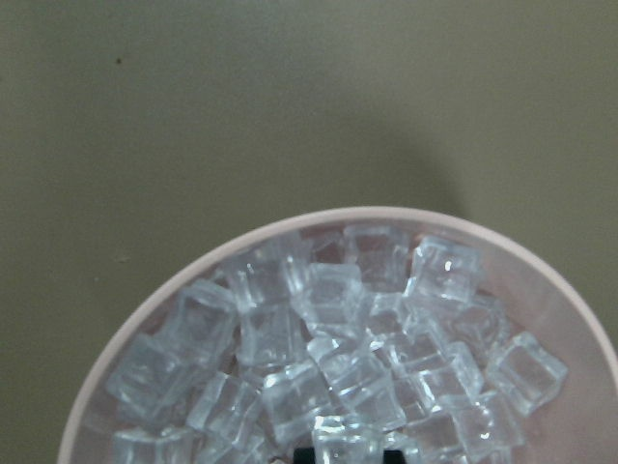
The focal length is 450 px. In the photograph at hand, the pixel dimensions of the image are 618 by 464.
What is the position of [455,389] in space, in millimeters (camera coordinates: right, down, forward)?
(62, 68, 191)

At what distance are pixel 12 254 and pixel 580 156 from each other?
0.301 m

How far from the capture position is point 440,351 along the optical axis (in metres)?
0.187

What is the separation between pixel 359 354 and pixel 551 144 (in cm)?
16.1

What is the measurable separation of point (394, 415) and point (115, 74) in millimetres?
198

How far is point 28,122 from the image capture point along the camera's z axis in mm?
211

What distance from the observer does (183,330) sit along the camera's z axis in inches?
5.93

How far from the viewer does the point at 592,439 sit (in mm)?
172

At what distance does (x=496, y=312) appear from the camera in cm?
18.6

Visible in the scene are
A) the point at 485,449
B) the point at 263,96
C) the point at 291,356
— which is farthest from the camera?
the point at 263,96

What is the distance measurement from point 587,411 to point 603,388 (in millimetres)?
16

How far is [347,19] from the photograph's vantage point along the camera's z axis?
0.220 meters

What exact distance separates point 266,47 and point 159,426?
174 mm

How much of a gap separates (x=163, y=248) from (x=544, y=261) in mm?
208

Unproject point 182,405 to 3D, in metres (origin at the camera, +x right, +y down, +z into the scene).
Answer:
(-0.050, 0.069, 0.176)

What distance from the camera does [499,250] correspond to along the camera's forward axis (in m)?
0.149

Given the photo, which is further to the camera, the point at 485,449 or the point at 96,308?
the point at 96,308

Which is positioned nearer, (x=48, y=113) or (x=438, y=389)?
(x=438, y=389)

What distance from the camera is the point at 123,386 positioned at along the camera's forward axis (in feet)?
0.481

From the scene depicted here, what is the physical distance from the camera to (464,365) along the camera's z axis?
190 mm

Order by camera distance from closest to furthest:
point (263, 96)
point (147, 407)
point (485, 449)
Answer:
point (147, 407), point (485, 449), point (263, 96)

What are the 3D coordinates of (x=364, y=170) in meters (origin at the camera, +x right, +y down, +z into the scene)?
(0.028, -0.031, 0.233)
